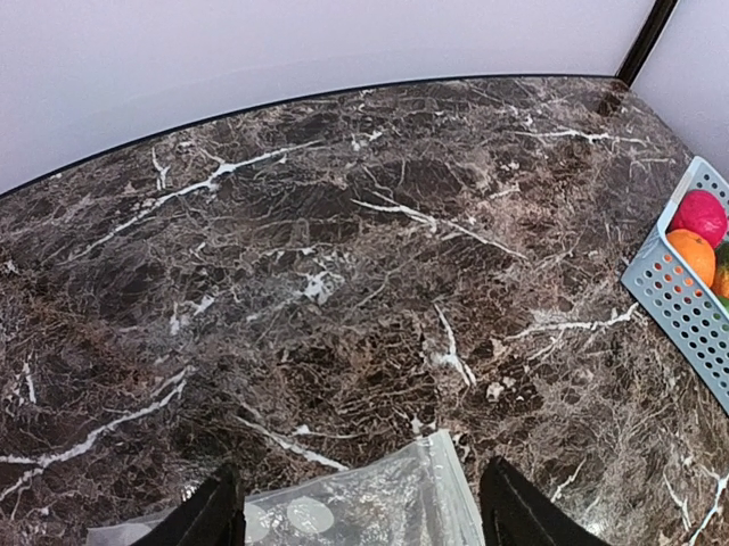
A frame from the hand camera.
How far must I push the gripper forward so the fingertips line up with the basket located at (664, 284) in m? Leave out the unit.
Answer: 0.195
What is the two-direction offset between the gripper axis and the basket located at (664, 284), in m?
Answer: 0.284 right, 0.037 down
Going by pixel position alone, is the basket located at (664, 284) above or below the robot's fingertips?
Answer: above
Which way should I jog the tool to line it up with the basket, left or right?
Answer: right
